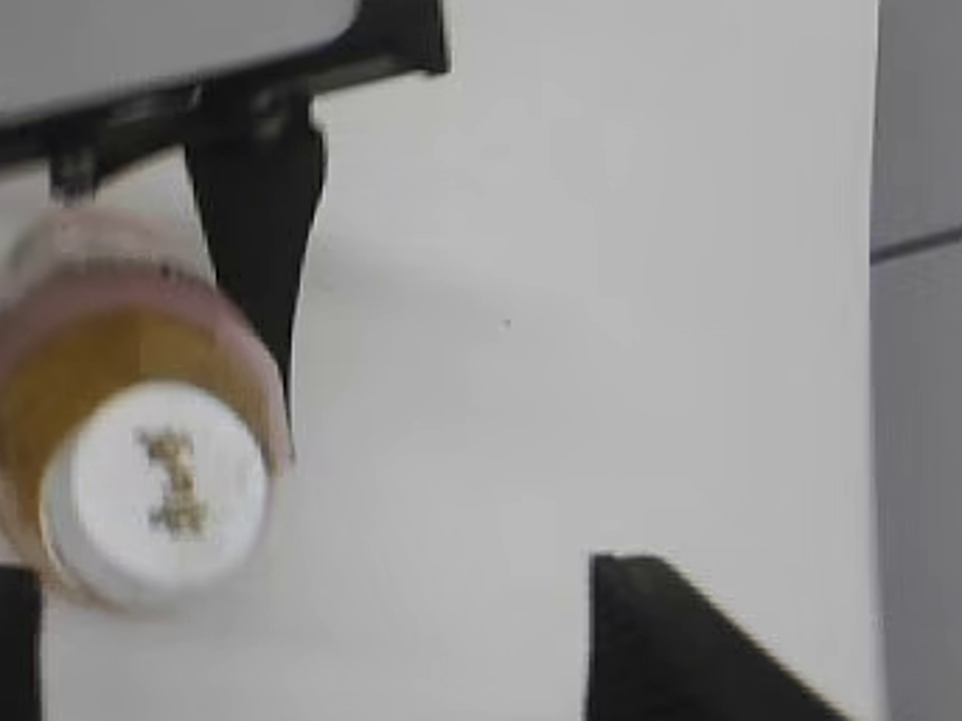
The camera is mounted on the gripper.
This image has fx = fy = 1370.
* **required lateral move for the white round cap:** Left
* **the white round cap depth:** 0.191 m
